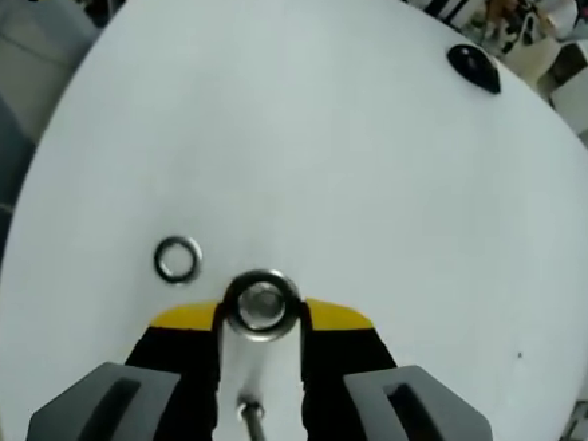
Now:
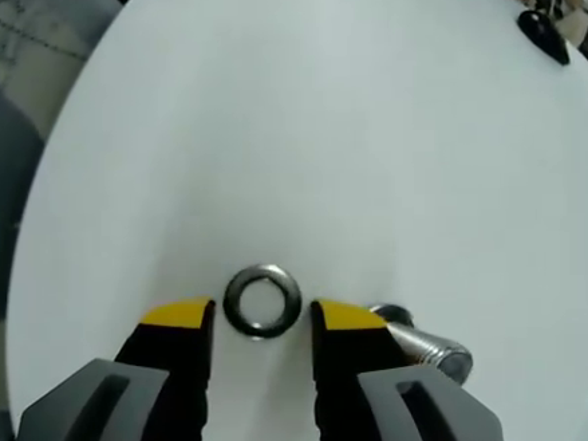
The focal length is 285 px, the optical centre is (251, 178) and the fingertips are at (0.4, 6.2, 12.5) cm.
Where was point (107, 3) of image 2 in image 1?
[89, 30]
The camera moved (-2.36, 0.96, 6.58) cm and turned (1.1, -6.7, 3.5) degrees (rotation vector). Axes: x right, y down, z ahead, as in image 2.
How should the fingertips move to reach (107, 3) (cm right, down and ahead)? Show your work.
In image 1: (89, 30)
Lens distortion: too large to triangulate
Depth ≈ 18.5 cm
Right of the camera ≈ -12.2 cm
Down from the camera ≈ -14.9 cm
From the fingertips = (right, down, depth) − fingertips = (-12.2, -14.9, 18.5) − (0.4, 6.2, 12.5) = (-12.6, -21.1, 6.0) cm
Would the fingertips close on that exact spot? no
